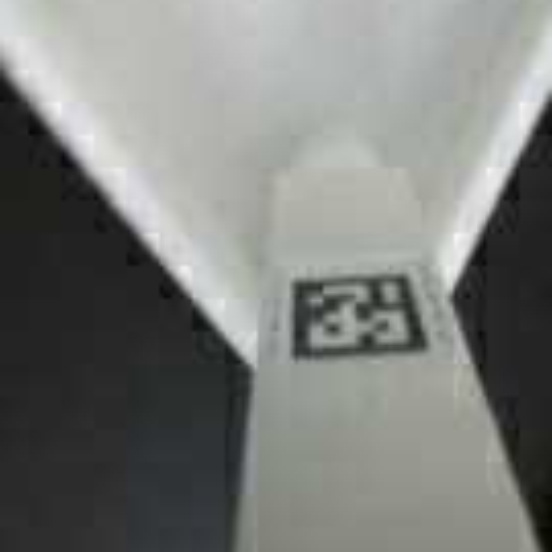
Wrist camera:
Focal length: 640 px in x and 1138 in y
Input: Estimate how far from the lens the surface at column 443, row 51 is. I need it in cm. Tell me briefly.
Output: About 17.8cm.
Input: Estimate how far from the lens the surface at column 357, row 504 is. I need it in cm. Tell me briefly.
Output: About 7.1cm.
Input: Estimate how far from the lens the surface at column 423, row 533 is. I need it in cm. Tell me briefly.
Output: About 6.8cm.
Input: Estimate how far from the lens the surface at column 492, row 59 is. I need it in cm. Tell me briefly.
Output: About 17.8cm.
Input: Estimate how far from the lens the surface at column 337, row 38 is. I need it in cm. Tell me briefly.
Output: About 17.8cm.
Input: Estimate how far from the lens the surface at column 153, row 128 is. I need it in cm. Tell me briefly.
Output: About 18.4cm.
